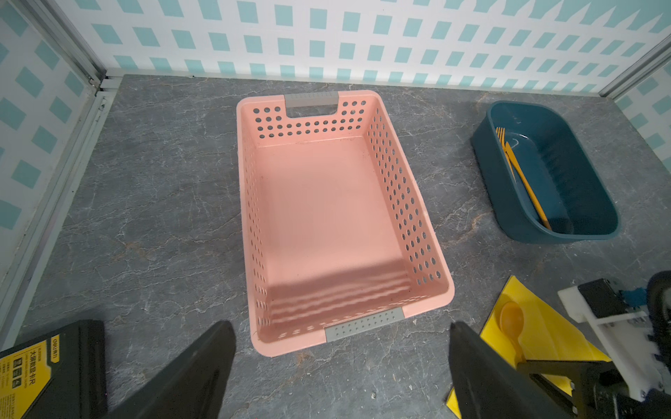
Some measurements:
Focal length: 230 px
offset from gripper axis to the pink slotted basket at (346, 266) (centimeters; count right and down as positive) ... [1.1, 13.4]
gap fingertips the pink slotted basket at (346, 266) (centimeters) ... 23.5
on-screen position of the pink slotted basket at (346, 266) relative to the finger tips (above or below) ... above
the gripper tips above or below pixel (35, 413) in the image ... above
